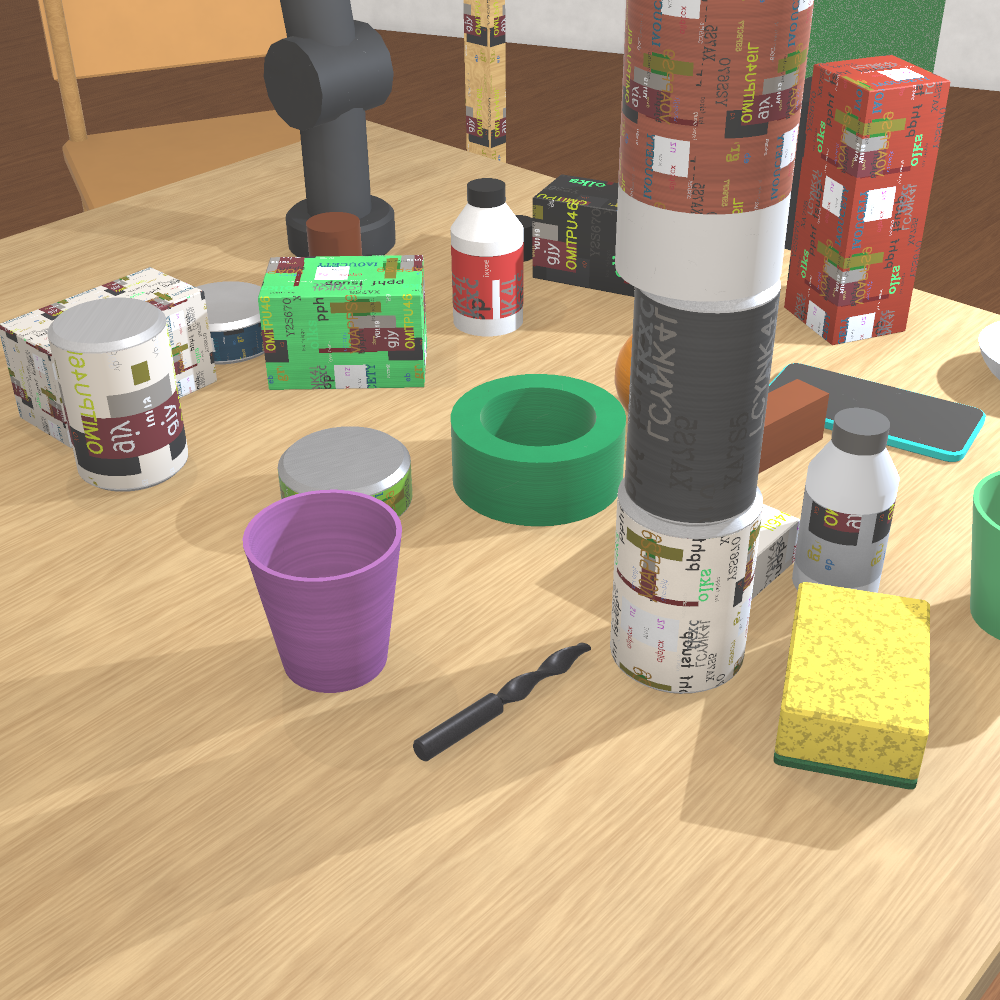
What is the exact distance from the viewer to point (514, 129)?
358.4 centimetres

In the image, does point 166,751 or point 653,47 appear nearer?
point 653,47

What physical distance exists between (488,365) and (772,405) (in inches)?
9.26

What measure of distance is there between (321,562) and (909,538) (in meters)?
0.367

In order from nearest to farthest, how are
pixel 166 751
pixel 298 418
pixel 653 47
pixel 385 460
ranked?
pixel 653 47 < pixel 166 751 < pixel 385 460 < pixel 298 418

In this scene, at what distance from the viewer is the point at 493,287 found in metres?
1.035

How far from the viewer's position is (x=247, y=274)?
1.162 m

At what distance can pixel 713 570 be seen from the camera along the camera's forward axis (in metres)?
0.657

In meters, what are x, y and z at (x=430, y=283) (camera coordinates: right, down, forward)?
(-0.060, -0.188, 1.144)

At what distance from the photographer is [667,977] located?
0.560 metres

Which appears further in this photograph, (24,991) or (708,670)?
(708,670)

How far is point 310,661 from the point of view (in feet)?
2.277

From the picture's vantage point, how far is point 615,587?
27.58 inches

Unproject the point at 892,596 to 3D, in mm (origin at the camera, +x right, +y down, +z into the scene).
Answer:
(212, 52, 713)

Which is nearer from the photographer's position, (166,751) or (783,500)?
(166,751)

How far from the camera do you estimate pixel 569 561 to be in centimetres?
80.7

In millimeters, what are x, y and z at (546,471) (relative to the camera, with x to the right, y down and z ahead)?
(29, -18, 815)

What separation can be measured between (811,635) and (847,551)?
7.9 cm

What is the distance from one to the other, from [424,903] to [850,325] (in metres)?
0.627

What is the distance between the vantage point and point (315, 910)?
59.1 cm

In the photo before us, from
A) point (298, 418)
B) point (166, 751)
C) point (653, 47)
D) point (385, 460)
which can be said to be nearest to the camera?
point (653, 47)

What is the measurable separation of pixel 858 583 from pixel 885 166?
0.369m

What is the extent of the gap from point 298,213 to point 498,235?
25.5 cm
